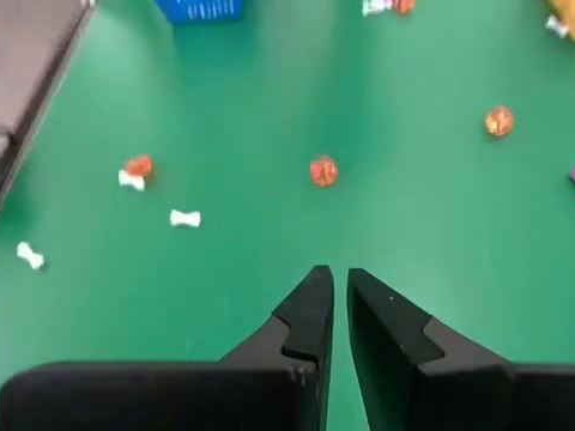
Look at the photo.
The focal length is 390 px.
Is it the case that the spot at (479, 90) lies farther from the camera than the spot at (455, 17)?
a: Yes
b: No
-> b: No
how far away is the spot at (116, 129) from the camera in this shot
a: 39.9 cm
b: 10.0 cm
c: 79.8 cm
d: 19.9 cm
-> a: 39.9 cm
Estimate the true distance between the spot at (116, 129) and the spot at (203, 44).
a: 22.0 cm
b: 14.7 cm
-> b: 14.7 cm
